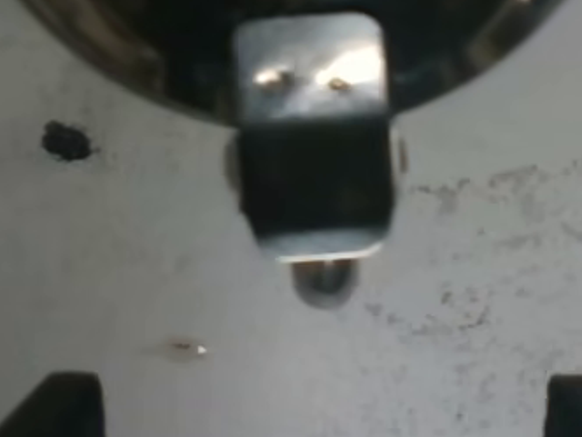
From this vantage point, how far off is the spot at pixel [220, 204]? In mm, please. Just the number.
243
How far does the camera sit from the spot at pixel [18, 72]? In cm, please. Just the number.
23.0
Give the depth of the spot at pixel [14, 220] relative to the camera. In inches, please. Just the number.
9.6
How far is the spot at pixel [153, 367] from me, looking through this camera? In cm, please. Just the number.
25.7
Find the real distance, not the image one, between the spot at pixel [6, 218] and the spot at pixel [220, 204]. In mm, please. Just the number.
48
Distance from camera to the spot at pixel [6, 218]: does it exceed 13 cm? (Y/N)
Y.
